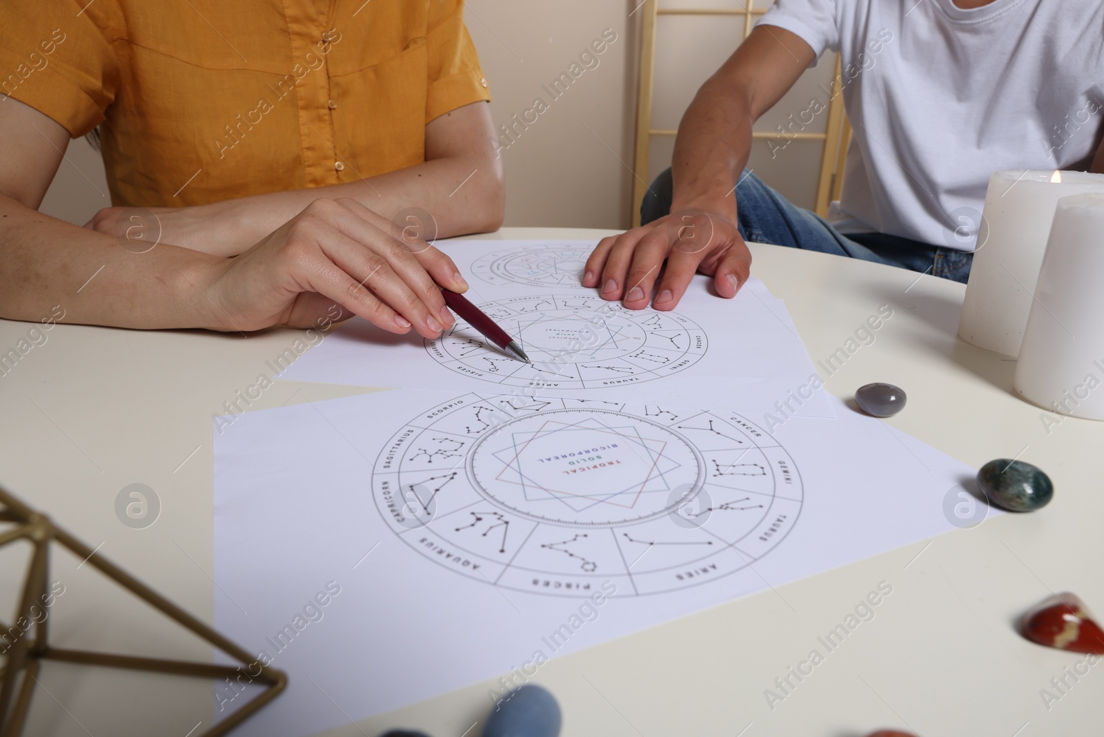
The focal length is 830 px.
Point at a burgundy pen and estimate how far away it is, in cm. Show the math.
Position in the image: (483, 324)
Edge pixels: (441, 289), (531, 362)
Apparent span = sqrt((531 - 441)^2 + (362 - 289)^2) = 116 px
Real span ≈ 6.8 cm
Depth = focal length * real span / apparent span = 830 * 6.8 / 116 = 48.7 cm
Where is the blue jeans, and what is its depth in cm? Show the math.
Position in the image: (813, 228)
Edge pixels: (651, 189), (969, 269)
Apparent span = sqrt((969 - 651)^2 + (269 - 189)^2) = 328 px
Real span ≈ 31.4 cm
Depth = focal length * real span / apparent span = 830 * 31.4 / 328 = 79.5 cm
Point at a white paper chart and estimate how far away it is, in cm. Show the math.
Position in the image: (585, 342)
Edge pixels: (303, 356), (806, 356)
Apparent span = 806 - 303 = 503 px
Real span ≈ 29.8 cm
Depth = focal length * real span / apparent span = 830 * 29.8 / 503 = 49.2 cm
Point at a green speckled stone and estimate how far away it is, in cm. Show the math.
Position in the image: (1015, 485)
Edge pixels: (977, 474), (1053, 495)
Apparent span = sqrt((1053 - 977)^2 + (495 - 474)^2) = 79 px
Real span ≈ 3.3 cm
Depth = focal length * real span / apparent span = 830 * 3.3 / 79 = 34.7 cm
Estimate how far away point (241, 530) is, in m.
0.329
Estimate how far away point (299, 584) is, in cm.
30.4
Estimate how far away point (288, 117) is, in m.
0.727
